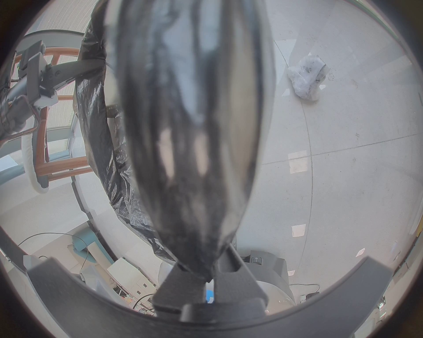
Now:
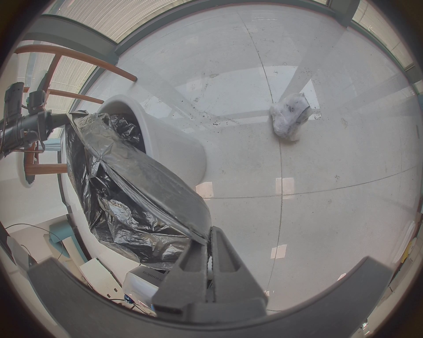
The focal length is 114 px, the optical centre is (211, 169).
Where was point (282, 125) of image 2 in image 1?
[302, 85]
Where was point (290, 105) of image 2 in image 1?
[307, 66]
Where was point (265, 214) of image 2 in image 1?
[297, 176]
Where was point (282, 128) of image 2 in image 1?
[303, 88]
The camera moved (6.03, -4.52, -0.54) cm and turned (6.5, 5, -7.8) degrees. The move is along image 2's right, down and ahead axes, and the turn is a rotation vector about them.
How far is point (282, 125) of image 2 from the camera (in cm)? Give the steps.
Match in image 1: (302, 85)
Lens distortion: too large to triangulate
Depth by eye ≈ 24.0 cm
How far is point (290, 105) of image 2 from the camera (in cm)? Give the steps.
Match in image 1: (307, 66)
Lens distortion: too large to triangulate
Depth by eye ≈ 20.6 cm
